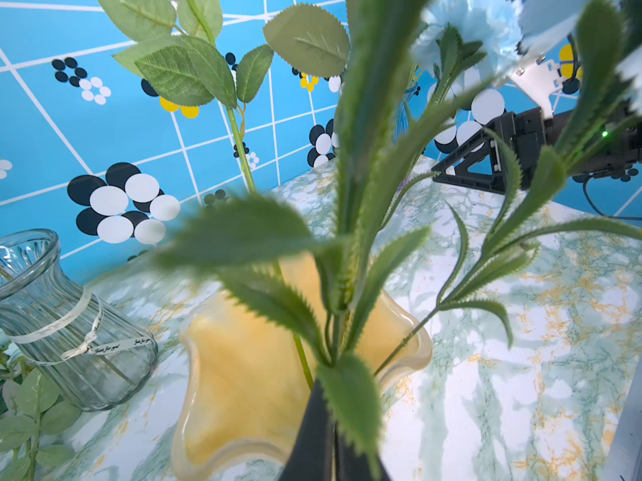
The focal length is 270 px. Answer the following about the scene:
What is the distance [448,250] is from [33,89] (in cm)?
70.2

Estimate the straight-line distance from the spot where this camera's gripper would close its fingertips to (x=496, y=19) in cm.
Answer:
18.1

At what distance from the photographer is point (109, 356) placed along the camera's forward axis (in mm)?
336

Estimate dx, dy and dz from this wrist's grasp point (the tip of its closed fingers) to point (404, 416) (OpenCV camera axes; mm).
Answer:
(96, 147, 226)

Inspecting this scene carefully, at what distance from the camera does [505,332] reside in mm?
374

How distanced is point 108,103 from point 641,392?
0.837m

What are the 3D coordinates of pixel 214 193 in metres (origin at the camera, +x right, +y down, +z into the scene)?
(-0.252, -0.107, 0.644)

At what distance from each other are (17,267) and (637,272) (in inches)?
32.69

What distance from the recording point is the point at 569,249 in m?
0.460

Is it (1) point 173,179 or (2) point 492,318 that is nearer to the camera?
(2) point 492,318

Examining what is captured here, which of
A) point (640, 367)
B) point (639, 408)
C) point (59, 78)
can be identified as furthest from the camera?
point (59, 78)

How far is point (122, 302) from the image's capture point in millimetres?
503

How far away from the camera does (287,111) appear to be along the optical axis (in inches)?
26.19

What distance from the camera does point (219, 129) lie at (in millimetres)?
587

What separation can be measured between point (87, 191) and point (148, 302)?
0.217m

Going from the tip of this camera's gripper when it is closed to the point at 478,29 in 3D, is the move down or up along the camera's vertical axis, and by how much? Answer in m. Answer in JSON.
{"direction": "up", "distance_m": 0.154}

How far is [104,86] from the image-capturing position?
0.442 m

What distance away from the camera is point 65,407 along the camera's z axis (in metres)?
0.360

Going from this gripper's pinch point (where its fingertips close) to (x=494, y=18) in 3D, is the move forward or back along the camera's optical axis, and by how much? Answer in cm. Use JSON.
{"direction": "forward", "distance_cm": 3.5}

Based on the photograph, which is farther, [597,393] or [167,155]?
[167,155]

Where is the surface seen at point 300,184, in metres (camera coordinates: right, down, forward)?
(-0.052, -0.147, 0.732)

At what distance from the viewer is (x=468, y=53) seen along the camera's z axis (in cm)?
15.4

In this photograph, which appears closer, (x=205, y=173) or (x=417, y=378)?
(x=417, y=378)

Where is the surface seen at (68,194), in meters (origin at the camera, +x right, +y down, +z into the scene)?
(-0.440, -0.076, 0.479)

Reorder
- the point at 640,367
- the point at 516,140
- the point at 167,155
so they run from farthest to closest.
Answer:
the point at 167,155 > the point at 640,367 > the point at 516,140

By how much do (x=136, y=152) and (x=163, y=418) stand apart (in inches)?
16.79

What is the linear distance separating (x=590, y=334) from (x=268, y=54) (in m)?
0.501
